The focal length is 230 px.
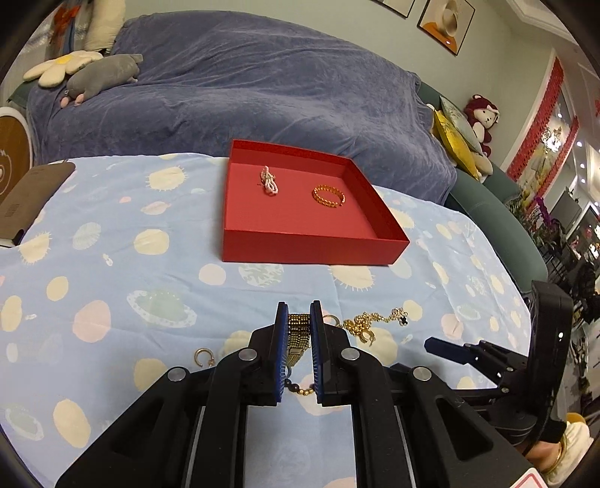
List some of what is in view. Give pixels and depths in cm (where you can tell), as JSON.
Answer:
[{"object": "gold bangle", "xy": [329, 195]}, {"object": "spotted cloth", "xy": [123, 263], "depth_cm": 19.9}, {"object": "red tray", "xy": [312, 249], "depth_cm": 26.3}, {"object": "gold mesh band", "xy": [297, 339]}]

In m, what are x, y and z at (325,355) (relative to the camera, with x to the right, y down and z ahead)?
(0.009, 0.038, 0.080)

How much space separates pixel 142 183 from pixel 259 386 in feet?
1.162

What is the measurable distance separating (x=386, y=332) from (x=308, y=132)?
76.8 centimetres

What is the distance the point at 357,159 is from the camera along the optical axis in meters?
0.891

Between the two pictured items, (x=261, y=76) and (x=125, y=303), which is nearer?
(x=125, y=303)

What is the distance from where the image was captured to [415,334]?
0.847 ft

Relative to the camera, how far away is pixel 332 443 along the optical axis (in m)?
0.148

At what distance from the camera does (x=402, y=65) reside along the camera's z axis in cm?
119.7

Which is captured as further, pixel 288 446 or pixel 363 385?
pixel 288 446

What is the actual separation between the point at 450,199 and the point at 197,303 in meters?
1.351

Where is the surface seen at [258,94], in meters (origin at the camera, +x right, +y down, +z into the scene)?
(-0.188, -0.686, 0.832)

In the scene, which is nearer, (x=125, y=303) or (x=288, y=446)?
(x=288, y=446)

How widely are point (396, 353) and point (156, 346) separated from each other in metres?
0.247

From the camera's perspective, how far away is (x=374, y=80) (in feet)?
3.663

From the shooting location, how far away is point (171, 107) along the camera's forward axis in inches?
24.15

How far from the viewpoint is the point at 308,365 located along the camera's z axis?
7.76 inches

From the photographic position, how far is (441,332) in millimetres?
271
